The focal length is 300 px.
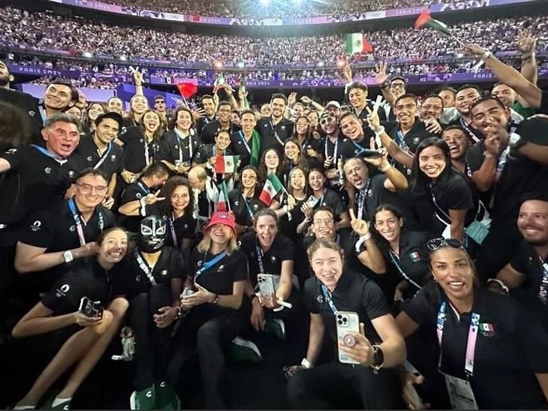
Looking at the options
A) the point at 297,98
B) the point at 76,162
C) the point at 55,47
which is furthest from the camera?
the point at 297,98

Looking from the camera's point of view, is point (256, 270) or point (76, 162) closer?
point (76, 162)

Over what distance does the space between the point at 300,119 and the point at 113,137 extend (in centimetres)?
137

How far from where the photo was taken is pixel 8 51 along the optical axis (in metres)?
1.52

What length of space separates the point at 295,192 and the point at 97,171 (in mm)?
1117

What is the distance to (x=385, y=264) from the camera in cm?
145

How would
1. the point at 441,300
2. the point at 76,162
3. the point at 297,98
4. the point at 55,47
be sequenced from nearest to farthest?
the point at 441,300 < the point at 76,162 < the point at 55,47 < the point at 297,98

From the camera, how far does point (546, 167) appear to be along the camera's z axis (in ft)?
3.85

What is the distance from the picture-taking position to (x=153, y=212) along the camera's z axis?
164 centimetres

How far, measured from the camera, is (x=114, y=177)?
166cm

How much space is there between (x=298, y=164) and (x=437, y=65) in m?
1.00

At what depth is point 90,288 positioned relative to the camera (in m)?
1.30

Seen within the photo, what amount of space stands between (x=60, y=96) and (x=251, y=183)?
111 cm

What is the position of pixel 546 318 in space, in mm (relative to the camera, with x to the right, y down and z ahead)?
(976, 404, 1075)

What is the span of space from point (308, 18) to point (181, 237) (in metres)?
1.37

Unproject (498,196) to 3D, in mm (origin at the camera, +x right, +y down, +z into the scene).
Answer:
(980, -38, 1310)

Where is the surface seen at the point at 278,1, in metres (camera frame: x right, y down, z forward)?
(0.02, -1.07, 1.59)

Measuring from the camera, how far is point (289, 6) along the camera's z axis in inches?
63.4

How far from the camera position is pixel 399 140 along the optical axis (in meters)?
1.81

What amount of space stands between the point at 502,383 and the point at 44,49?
248 centimetres

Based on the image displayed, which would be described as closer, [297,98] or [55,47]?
[55,47]

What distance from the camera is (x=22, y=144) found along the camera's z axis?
1249mm
